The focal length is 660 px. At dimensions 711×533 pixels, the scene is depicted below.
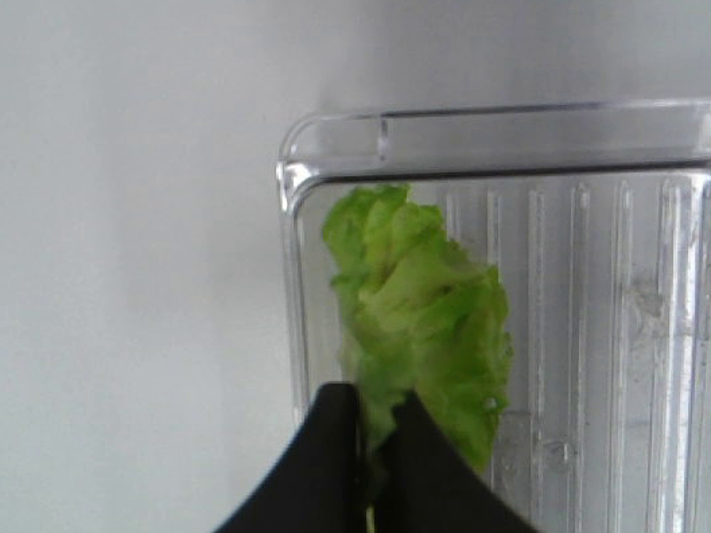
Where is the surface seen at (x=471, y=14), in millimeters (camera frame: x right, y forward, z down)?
(29, 166, -63)

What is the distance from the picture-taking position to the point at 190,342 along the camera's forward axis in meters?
0.185

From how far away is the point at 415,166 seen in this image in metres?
0.173

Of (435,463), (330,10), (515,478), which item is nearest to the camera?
(435,463)

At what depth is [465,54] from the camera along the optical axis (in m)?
0.168

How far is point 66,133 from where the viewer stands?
0.567 feet

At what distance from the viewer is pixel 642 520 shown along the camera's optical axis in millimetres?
194

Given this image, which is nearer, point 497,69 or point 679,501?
point 497,69

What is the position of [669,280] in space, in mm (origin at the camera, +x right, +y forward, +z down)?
(84, 179, 4)

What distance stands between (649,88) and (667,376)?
78 mm

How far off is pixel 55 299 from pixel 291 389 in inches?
2.69

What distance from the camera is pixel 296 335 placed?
0.184m

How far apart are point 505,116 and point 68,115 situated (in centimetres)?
11.3

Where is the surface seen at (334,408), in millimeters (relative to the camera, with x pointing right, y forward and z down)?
(-3, 103, 22)

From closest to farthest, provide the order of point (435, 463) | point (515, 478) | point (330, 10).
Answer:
point (435, 463) → point (330, 10) → point (515, 478)

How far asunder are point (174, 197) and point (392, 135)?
0.196 ft

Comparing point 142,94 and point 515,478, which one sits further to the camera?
point 515,478

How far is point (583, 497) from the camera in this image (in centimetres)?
19.3

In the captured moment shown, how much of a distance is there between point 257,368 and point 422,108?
0.084 m

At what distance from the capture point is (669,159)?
0.565ft

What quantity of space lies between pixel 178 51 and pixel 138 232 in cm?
4.8

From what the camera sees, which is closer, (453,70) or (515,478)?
(453,70)

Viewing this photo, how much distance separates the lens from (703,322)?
7.14 inches
